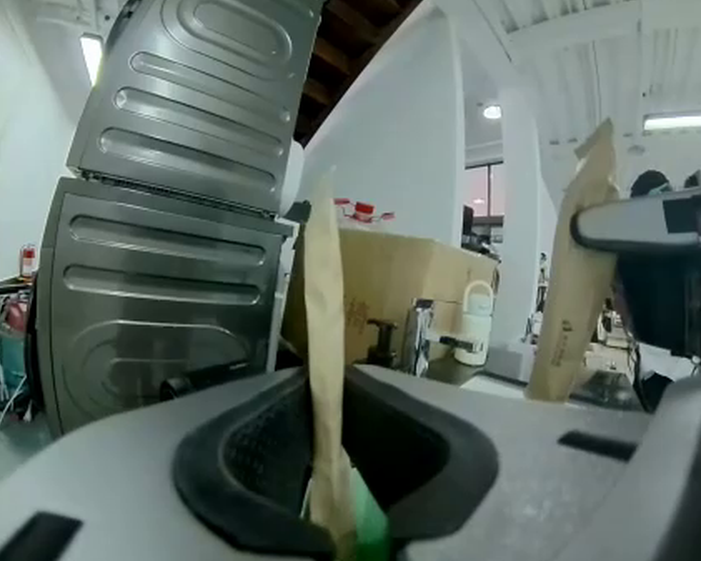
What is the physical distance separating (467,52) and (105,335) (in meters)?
2.39

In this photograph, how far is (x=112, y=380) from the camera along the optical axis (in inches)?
14.81

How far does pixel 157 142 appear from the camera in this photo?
365mm

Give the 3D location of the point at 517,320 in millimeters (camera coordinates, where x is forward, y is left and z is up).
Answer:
(1619, -1163, -302)

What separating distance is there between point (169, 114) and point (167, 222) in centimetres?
22.7

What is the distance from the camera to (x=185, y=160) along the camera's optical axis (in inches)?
16.14

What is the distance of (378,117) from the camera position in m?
1.42

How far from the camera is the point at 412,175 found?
4.079 ft

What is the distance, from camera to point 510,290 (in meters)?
1.68

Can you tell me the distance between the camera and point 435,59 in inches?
43.86

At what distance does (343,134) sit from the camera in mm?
1670

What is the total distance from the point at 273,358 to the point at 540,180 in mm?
2096

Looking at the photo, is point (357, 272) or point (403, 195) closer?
point (357, 272)

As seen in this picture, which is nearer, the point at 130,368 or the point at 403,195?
the point at 130,368

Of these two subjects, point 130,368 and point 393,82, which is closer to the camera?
point 130,368

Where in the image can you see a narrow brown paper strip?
(323, 323)

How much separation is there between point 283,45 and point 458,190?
0.94 m

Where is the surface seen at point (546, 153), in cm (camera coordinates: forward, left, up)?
(286.3, -287.6, 171.5)

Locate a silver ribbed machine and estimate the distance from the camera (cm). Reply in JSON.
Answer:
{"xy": [182, 273], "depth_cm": 45.1}
